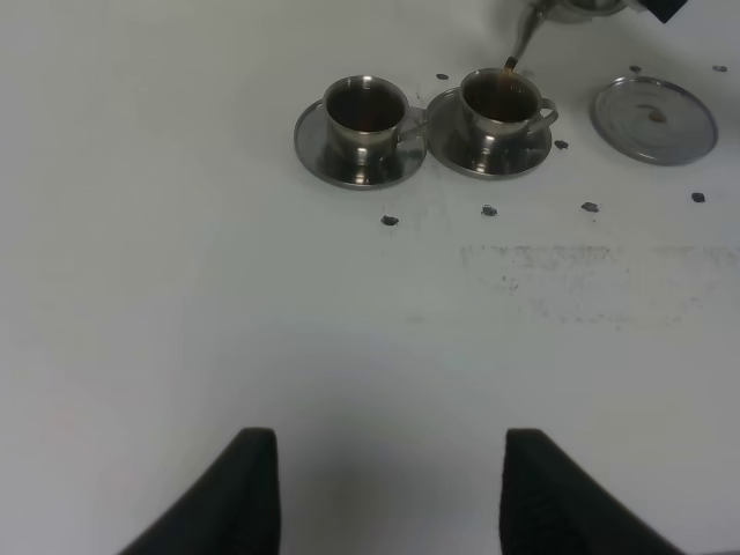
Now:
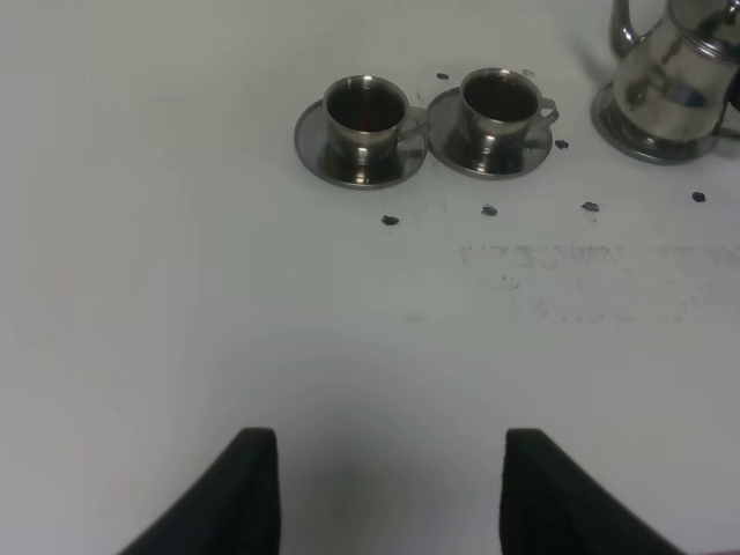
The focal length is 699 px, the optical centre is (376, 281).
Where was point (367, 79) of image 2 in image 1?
[366, 79]
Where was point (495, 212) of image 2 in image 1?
[494, 212]
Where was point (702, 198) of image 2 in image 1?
[701, 198]
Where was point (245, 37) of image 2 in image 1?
[244, 38]
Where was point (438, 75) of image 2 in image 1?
[438, 76]
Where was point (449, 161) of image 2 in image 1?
[448, 161]
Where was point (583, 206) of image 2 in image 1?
[582, 206]
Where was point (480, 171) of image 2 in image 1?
[479, 172]
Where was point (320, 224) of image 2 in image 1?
[320, 224]
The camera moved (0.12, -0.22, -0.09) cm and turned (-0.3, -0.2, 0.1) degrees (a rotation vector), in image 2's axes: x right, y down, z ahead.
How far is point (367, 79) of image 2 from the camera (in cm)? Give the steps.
In image 1: (366, 79)
Lens distortion: small
Without the rotation = (366, 79) rotated by (0.3, 0.2, -0.1) degrees = (368, 75)
Disparity in y = 75 - 79 = -4 px, too small to triangulate
Depth ~ 47.3 cm
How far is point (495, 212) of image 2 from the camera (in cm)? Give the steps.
In image 1: (494, 212)
Lens distortion: small
Without the rotation = (494, 212) rotated by (0.3, 0.2, -0.1) degrees = (496, 208)
Disparity in y = 208 - 212 = -4 px, too small to triangulate
Depth ~ 47.2 cm
